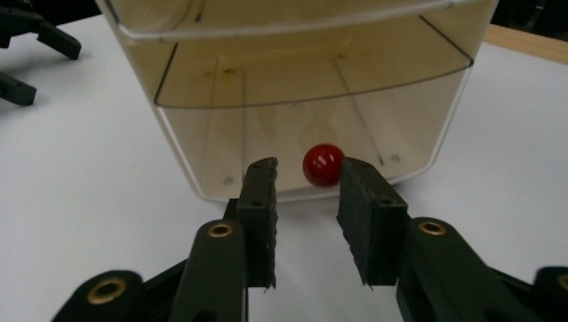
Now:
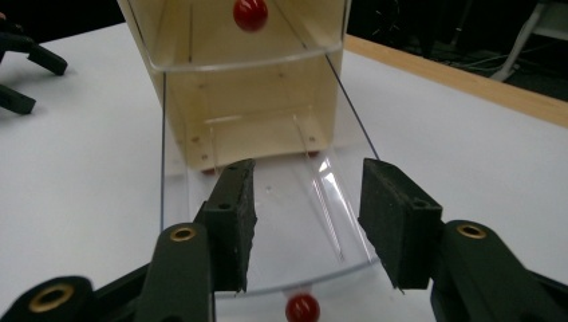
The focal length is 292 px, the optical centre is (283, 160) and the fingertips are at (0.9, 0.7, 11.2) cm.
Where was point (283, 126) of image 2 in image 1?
[349, 133]
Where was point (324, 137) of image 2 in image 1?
[415, 156]
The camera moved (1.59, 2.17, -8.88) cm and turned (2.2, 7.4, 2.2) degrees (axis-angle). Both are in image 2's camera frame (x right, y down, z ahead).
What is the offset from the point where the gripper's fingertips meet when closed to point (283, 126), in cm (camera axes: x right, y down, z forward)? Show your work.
Same point in image 1: (349, 133)
Lens distortion: small
Corrected for the turn = (349, 133) rotated by (-2.2, -7.4, -2.2) degrees = (309, 143)
Disparity in x = 309 - 283 = 26 px
Pixels from centre = 309 - 283 = 26 px
Depth = (focal length × move right - pixels from centre × move ahead) / disparity = (292 × 1.59 - 26 × (-8.88)) / 26 = (464.28 - (-230.88)) / 26 = 695.16 / 26 = 26.7 cm
Right of the camera = (x - centre x) × depth / focal length = (283 - 283) × 26.7 / 292 = 0.0 cm
Down from the camera = (y - centre y) × depth / focal length = (126 - 160) × 26.7 / 292 = -3.1 cm
From the fingertips = (right, down, depth) - fingertips = (0.0, -3.1, 26.7) - (0.9, 0.7, 11.2) = (-0.9, -3.8, 15.5) cm
If I closed now, would that point be between the fingertips? no
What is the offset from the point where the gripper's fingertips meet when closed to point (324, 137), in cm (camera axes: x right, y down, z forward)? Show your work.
Same point in image 1: (415, 156)
Lens distortion: small
Corrected for the turn = (415, 156) rotated by (-2.2, -7.4, -2.2) degrees = (372, 163)
Disparity in x = 372 - 324 = 48 px
Pixels from centre = 372 - 283 = 89 px
Depth = (focal length × move right - pixels from centre × move ahead) / disparity = (292 × 1.59 - 89 × (-8.88)) / 48 = (464.28 - (-790.32)) / 48 = 1254.6 / 48 = 26.1 cm
Right of the camera = (x - centre x) × depth / focal length = (324 - 283) × 26.1 / 292 = 3.7 cm
Down from the camera = (y - centre y) × depth / focal length = (137 - 160) × 26.1 / 292 = -2.1 cm
From the fingertips = (right, down, depth) - fingertips = (3.7, -2.1, 26.1) - (0.9, 0.7, 11.2) = (2.8, -2.8, 14.9) cm
If I closed now, would that point be between the fingertips? no
